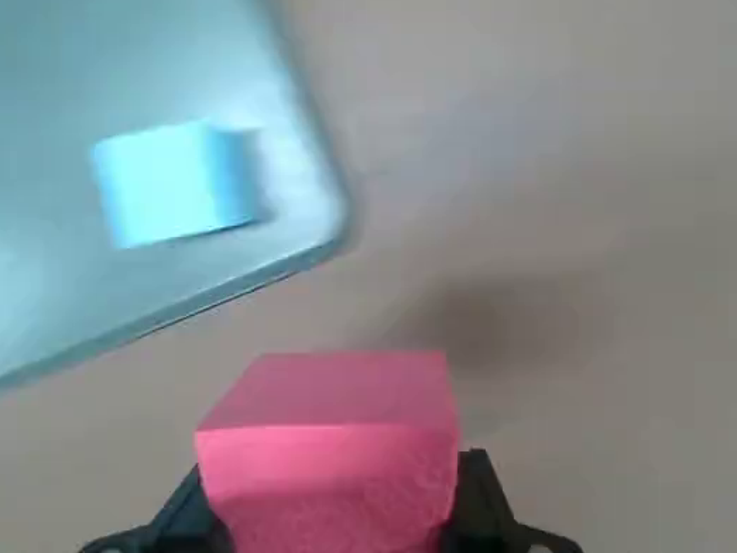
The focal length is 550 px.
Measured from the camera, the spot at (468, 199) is 14 in away.
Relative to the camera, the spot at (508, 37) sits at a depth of 13 in.
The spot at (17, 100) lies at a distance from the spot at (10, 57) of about 1 in.
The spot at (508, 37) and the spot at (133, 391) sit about 14 in from each other.
